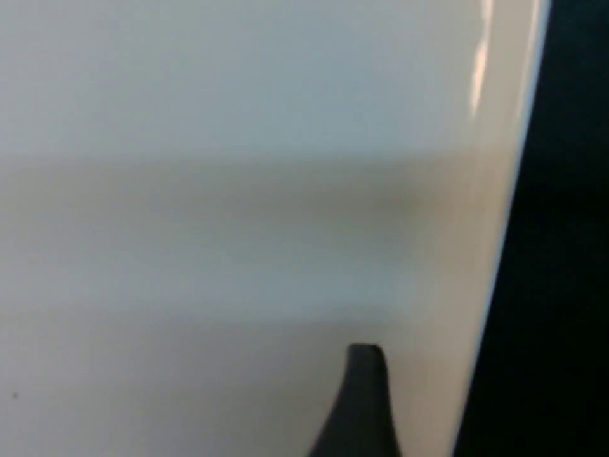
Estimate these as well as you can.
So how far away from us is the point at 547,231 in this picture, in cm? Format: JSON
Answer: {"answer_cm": 16.2}
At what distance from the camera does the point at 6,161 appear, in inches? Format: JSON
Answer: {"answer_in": 7.0}
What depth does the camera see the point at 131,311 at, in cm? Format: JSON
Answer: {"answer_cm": 18.7}
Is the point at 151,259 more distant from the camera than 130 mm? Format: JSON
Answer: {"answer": true}
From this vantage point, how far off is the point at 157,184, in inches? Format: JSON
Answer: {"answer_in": 6.8}
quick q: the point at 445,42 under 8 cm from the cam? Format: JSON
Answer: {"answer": false}
